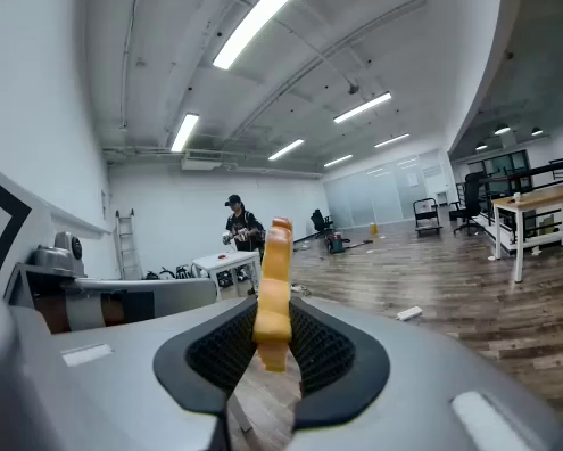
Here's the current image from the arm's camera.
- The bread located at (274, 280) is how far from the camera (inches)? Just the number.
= 4.7
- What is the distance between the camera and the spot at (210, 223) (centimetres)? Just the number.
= 431.8
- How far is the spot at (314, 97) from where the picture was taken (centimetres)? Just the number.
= 335.6
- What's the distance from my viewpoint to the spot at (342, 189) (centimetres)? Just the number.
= 617.1
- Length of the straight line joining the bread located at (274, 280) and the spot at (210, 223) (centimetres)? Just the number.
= 458.8
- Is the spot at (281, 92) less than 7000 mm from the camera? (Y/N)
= Y.
